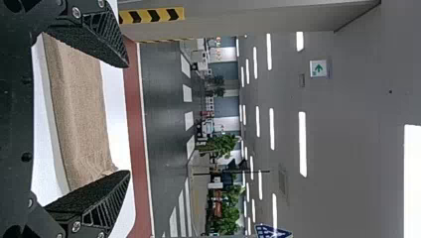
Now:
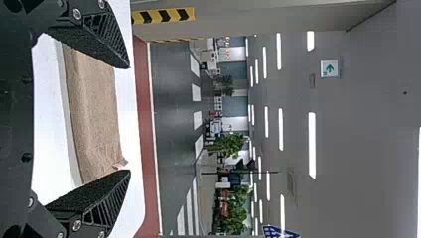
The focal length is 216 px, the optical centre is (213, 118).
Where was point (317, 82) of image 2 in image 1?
[306, 82]
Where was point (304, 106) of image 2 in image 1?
[294, 106]
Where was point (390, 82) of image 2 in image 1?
[377, 82]
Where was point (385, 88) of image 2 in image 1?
[372, 87]
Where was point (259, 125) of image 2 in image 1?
[251, 125]
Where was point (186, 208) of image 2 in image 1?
[178, 209]
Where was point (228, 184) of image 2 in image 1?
[221, 185]
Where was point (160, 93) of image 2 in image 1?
[150, 94]
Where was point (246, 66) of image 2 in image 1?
[237, 67]
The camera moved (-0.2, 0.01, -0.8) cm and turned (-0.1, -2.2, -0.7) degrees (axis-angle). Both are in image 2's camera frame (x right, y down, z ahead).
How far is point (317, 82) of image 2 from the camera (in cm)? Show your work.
Match in image 1: (306, 82)
Lens distortion: small
Corrected for the turn = (306, 82) rotated by (0.1, 2.2, 0.7) degrees = (316, 82)
Shift in x = 316 - 317 = -1 px, too small to triangulate
Depth ~ 385.0 cm
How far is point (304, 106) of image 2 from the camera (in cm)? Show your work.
Match in image 1: (294, 106)
Lens distortion: small
Corrected for the turn = (294, 106) rotated by (0.1, 2.2, 0.7) degrees = (304, 106)
Shift in x = 304 - 304 = 0 px, too small to triangulate
Depth ~ 455.8 cm
